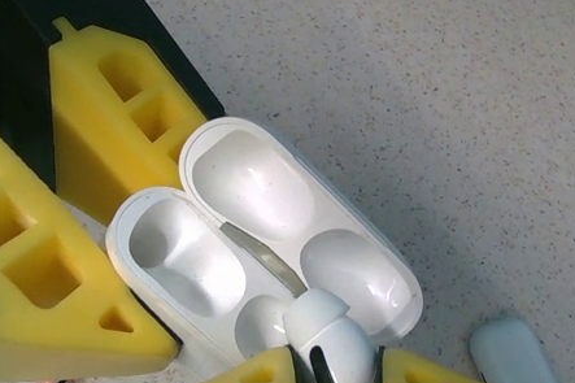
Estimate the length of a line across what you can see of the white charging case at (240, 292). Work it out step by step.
True span ≈ 4.6 cm
Edges: (179, 354), (339, 194)
Apparent span = √((339 − 179)² + (354 − 194)²) = 226 px
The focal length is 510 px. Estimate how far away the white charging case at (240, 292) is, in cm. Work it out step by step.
Depth = focal length × true span / apparent span = 510 × 4.6 / 226 = 10.4 cm
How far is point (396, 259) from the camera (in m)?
0.103
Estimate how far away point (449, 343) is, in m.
0.330
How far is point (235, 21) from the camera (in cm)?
42.9
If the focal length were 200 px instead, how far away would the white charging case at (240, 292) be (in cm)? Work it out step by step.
Depth = focal length × true span / apparent span = 200 × 4.6 / 226 = 4.1 cm
